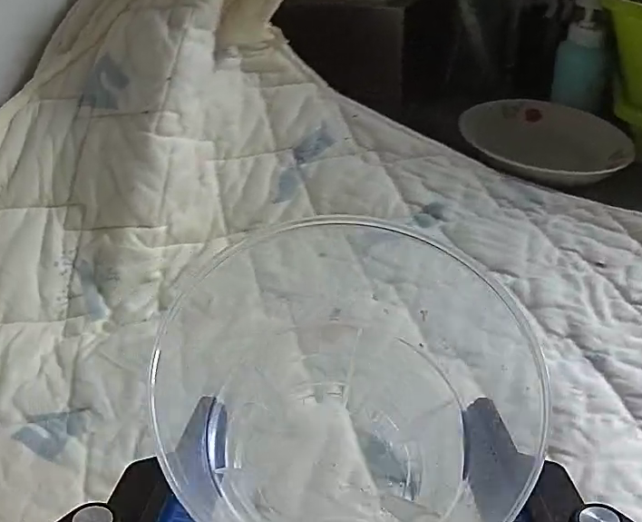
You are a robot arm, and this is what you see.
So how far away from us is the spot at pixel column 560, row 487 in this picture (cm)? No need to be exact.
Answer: 8cm
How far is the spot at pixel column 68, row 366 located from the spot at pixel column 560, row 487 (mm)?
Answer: 322mm
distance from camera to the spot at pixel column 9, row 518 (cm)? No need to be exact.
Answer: 24cm
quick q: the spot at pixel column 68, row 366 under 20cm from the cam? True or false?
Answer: False
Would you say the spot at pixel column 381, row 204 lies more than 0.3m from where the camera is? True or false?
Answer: True
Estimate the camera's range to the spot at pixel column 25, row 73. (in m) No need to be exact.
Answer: 0.39m
